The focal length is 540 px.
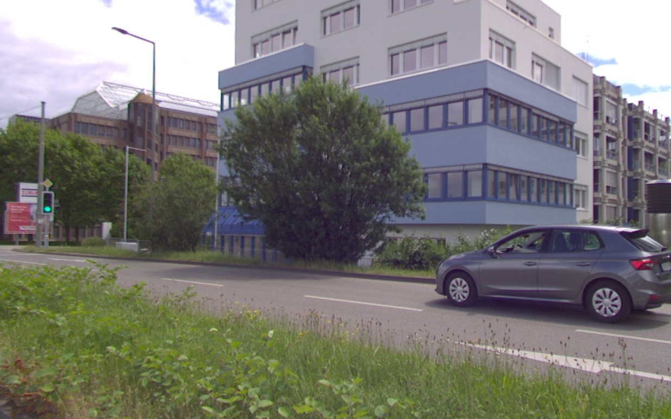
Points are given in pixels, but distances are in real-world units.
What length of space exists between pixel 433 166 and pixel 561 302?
20.6 m

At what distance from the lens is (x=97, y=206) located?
215 feet

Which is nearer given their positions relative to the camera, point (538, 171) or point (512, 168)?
point (512, 168)

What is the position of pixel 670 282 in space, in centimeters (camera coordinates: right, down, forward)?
(468, 100, 723)

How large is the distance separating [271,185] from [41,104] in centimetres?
2909

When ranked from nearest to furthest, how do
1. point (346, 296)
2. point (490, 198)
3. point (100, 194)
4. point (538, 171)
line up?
point (346, 296) < point (490, 198) < point (538, 171) < point (100, 194)

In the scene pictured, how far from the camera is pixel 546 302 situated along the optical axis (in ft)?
27.0

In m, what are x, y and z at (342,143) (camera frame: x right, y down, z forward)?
(0.24, -1.95, 16.52)

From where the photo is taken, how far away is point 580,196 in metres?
37.2

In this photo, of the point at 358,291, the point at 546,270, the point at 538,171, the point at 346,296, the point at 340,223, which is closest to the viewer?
the point at 546,270

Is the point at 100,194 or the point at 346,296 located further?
the point at 100,194

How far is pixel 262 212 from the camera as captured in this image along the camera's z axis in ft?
59.3

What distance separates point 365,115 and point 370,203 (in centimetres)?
277

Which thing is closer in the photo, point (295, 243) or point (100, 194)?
point (295, 243)

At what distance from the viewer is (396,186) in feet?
56.9

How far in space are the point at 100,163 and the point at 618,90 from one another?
58.5 meters

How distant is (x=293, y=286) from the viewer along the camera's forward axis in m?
13.3

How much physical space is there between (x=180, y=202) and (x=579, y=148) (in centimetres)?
2780

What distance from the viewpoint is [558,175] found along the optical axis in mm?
32021

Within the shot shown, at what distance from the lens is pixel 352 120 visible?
1678 cm

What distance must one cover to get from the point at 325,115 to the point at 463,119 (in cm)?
1237

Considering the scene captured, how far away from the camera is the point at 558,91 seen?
114ft

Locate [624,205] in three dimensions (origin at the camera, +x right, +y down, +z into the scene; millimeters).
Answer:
(33331, -413, 59912)
